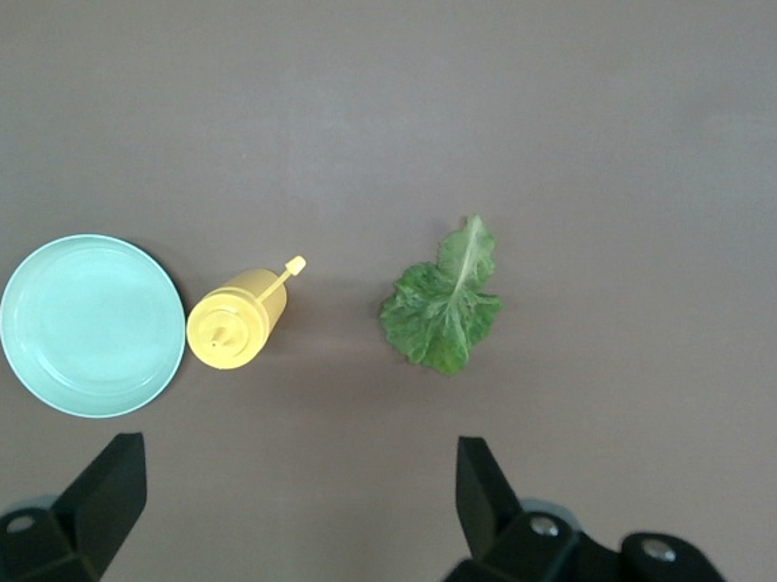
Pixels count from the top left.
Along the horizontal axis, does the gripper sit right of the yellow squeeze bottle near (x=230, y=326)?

yes

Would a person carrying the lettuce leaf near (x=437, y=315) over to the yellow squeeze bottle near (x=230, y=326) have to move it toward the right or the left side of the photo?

left

